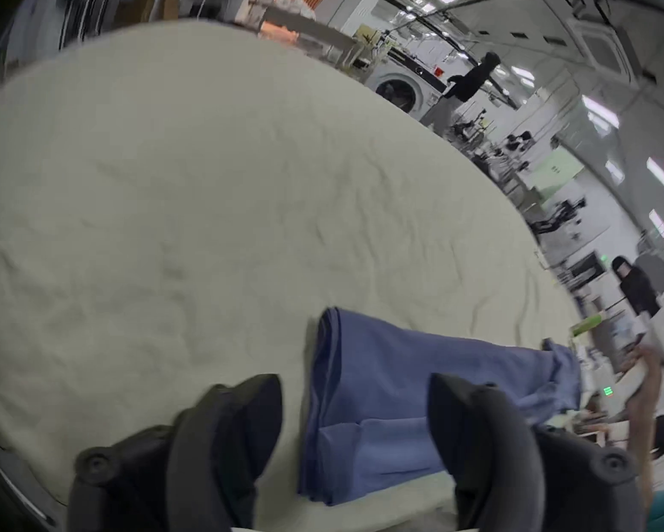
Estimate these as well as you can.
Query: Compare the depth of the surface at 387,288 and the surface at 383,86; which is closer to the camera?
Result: The surface at 387,288 is closer to the camera.
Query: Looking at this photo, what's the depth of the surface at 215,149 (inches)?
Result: 7.7 in or so.
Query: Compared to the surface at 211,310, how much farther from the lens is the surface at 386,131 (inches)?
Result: Around 14.5 in deeper.
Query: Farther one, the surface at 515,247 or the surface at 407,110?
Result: I'd go with the surface at 407,110.
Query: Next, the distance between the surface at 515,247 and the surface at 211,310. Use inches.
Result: approx 30.0 in
